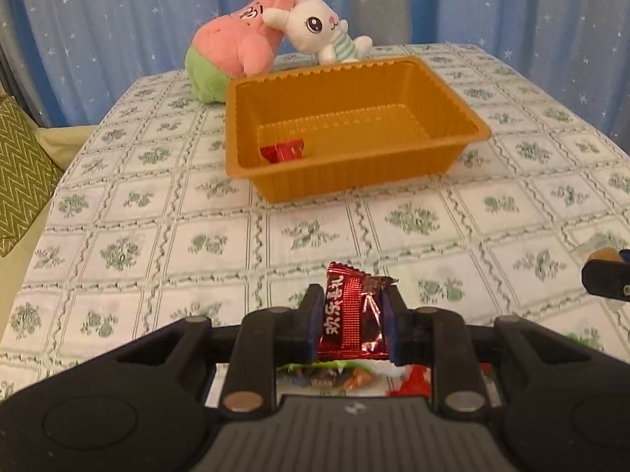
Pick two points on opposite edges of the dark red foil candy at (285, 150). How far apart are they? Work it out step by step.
True span ≈ 4.9 cm
Endpoints: (261, 155), (303, 148)
Span in pixels = √((303 - 261)² + (155 - 148)²) = 43 px
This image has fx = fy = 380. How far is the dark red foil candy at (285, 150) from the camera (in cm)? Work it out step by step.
Depth = focal length × true span / span in pixels = 380 × 4.9 / 43 = 43.3 cm
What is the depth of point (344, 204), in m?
0.388
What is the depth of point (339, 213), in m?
0.377
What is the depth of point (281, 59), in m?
0.694
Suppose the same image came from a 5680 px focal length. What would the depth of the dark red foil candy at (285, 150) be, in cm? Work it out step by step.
Depth = focal length × true span / span in pixels = 5680 × 4.9 / 43 = 647.3 cm
